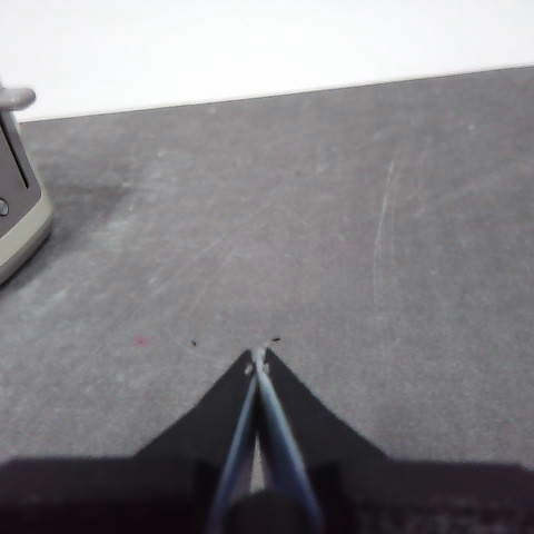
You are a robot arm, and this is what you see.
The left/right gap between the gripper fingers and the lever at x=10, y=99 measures 178 mm left.
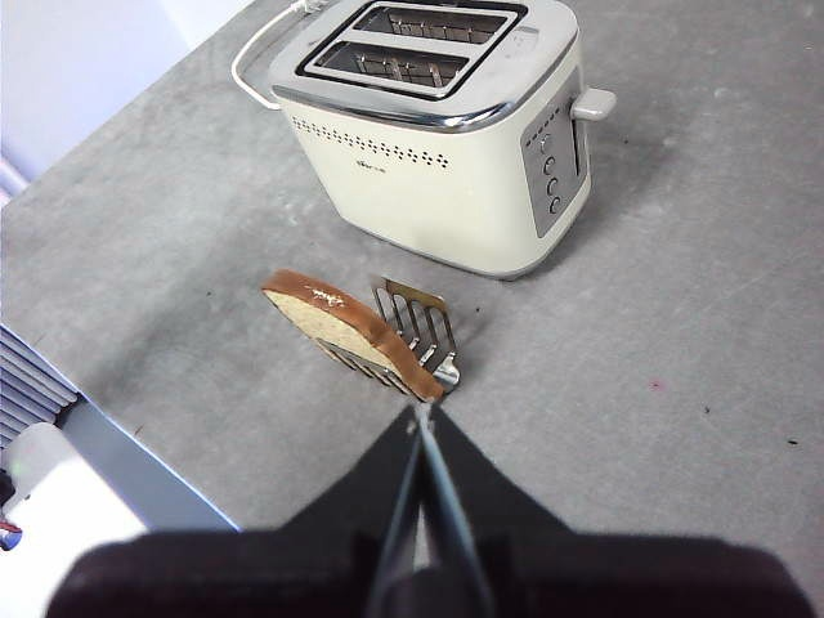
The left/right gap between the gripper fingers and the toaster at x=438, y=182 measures 12 mm right.
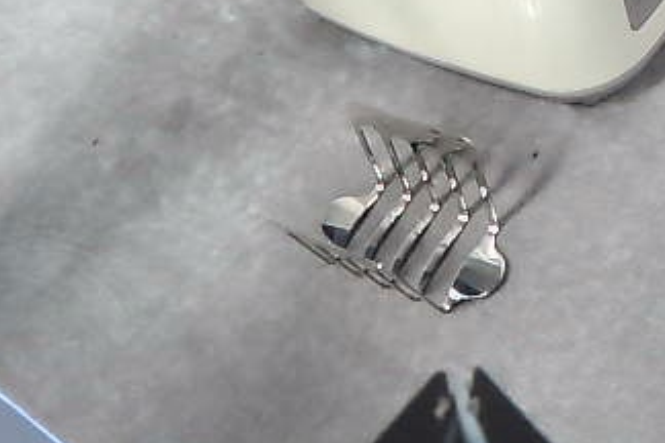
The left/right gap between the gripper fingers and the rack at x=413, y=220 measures 25 mm left.
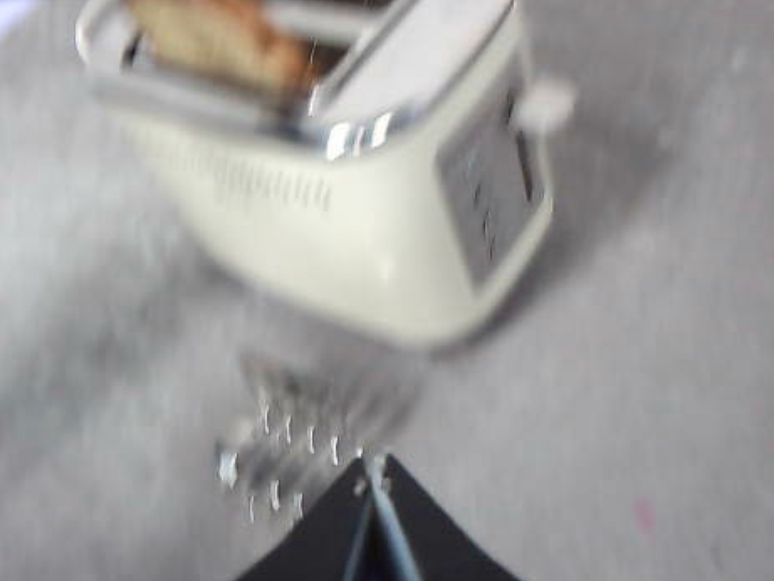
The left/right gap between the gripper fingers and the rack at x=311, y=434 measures 40 mm left.
